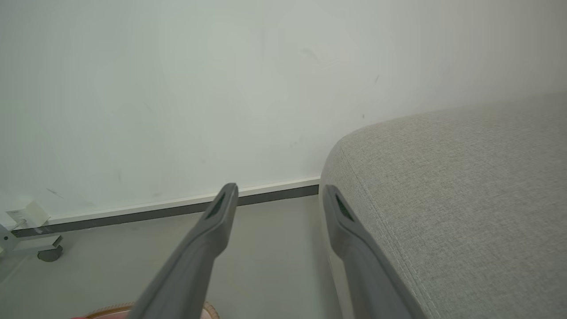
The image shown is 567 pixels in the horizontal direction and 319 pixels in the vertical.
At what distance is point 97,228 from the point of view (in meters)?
0.77

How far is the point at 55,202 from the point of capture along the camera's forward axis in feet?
2.35

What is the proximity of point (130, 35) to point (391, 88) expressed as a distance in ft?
2.04

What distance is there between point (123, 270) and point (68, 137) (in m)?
0.41

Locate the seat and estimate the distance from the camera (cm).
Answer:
(465, 186), 19.7 cm

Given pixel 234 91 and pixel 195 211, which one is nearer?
pixel 234 91

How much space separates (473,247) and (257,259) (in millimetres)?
499

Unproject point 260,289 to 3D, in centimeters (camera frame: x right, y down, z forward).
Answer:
(-5.3, 26.6, 51.1)

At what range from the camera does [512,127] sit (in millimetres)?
240

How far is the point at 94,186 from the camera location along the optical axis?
0.68m

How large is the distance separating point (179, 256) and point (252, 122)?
1.781 feet

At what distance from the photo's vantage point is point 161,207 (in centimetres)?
72.6

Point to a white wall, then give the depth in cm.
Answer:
(221, 89), 53.1 cm

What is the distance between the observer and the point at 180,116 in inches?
22.26

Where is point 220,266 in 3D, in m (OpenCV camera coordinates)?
(-0.165, 0.239, 0.578)

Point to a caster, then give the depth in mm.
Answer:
(46, 253), 657 mm

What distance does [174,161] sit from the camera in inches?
25.29

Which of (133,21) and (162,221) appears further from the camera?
(162,221)

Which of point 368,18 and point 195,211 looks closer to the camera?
point 368,18

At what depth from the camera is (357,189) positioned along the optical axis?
272 millimetres
